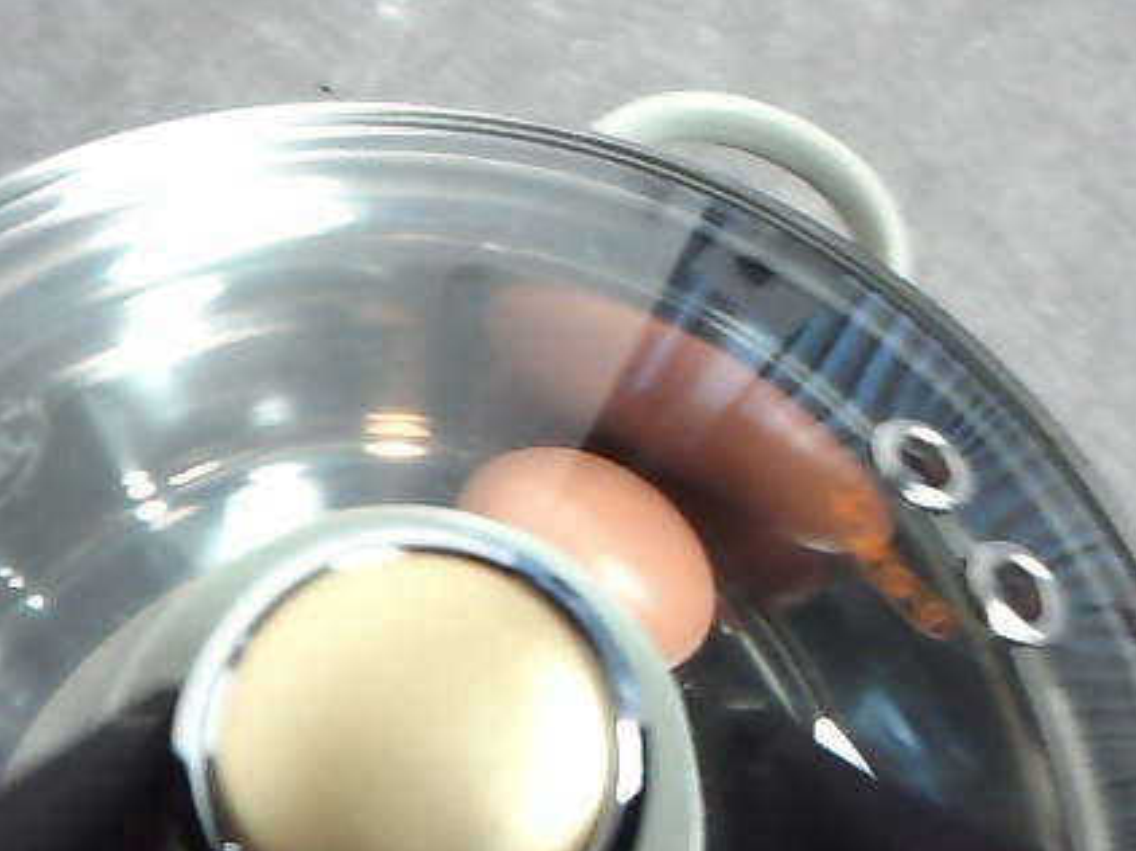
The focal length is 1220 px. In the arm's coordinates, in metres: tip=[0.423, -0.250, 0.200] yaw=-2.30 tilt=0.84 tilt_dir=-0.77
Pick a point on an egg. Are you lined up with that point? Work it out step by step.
Egg: pixel (601, 537)
Where the gripper would land, going straight down: (444, 717)
Gap right in the image ≈ 0.036 m
Gap up in the image ≈ 0.065 m
Image right, in the arm's axes = (cos(yaw), sin(yaw)) = (cos(-2.30), sin(-2.30)) = (-0.666, -0.746)
Image up, in the arm's axes = (-sin(yaw), cos(yaw)) = (0.746, -0.666)
Move = gap right × image right + gap up × image up = 0.036 × (-0.666, -0.746) + 0.065 × (0.746, -0.666) = (0.025, -0.070) m
New position = tip + move = (0.423, -0.250) + (0.025, -0.070) = (0.448, -0.320) m
Length of the move = √(0.025² + (-0.070)²) = 0.074 m
Lined up (within 0.02 m)? 0.074 ≥ 0.02, so no
